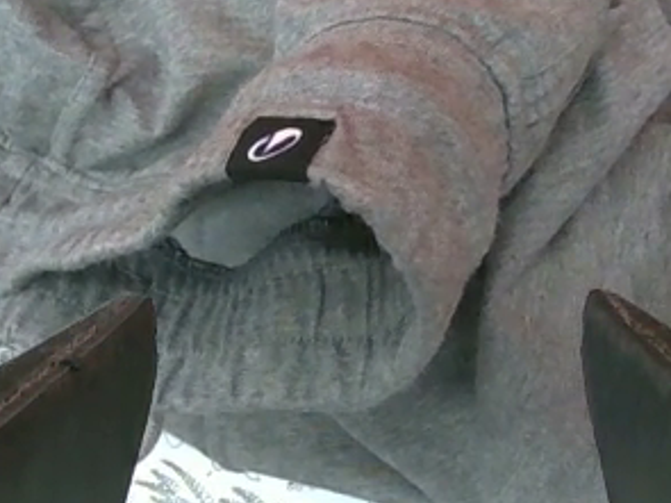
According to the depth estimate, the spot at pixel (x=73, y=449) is 11.3 centimeters from the camera.
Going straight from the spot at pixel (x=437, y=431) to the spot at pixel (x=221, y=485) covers 9.5 centimeters.
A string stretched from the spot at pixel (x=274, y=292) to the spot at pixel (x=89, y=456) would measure 11.7 centimeters.
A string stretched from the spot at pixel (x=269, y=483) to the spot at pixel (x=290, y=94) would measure 17.5 centimeters.
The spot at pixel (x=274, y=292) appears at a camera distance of 23.4 centimeters.
